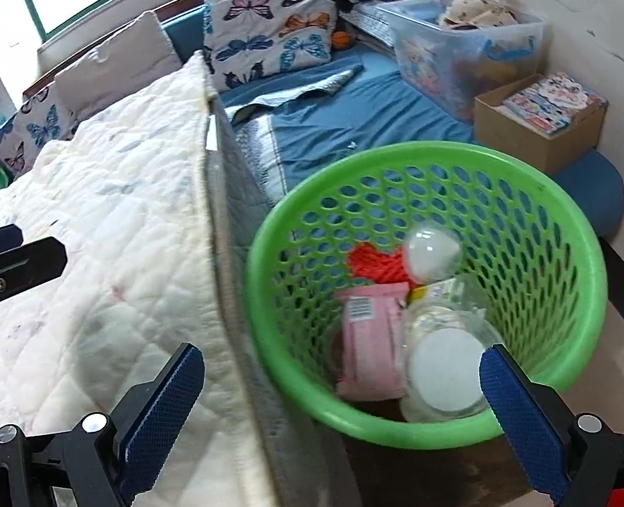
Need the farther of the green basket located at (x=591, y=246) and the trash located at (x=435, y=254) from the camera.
trash
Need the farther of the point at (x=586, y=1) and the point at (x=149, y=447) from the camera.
point at (x=586, y=1)
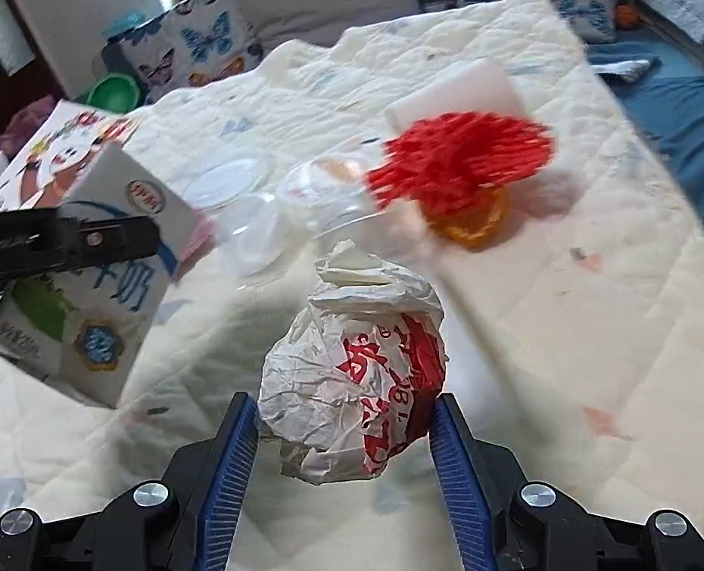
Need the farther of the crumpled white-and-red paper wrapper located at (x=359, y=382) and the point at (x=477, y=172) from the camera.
point at (x=477, y=172)
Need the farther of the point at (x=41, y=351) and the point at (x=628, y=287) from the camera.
point at (x=628, y=287)
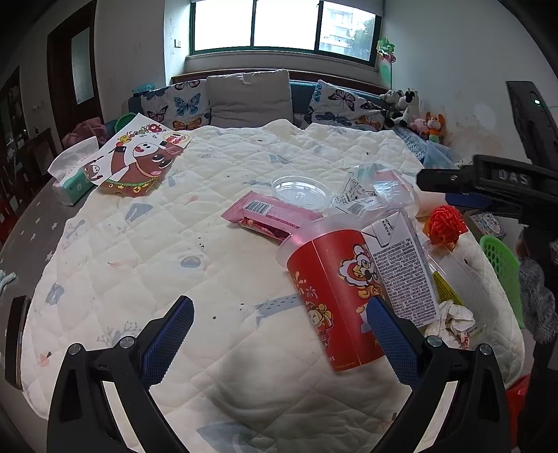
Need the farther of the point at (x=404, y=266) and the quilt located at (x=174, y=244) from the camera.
quilt located at (x=174, y=244)
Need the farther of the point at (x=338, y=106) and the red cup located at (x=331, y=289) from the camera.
point at (x=338, y=106)
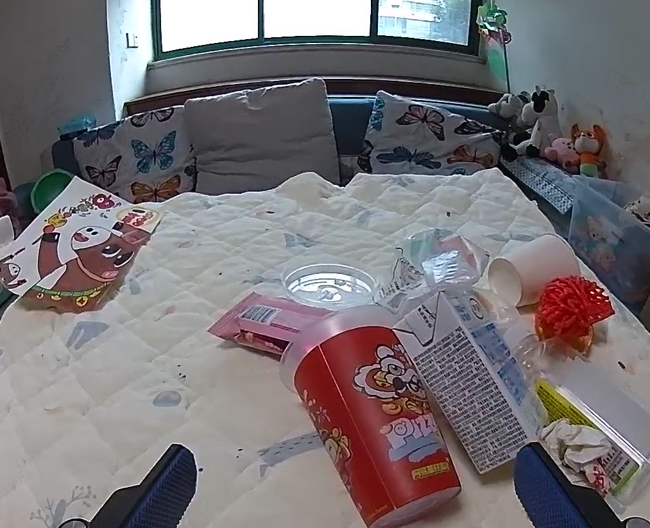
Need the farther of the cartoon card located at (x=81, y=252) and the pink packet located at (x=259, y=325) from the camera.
cartoon card
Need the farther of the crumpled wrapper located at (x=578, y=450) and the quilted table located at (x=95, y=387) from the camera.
quilted table
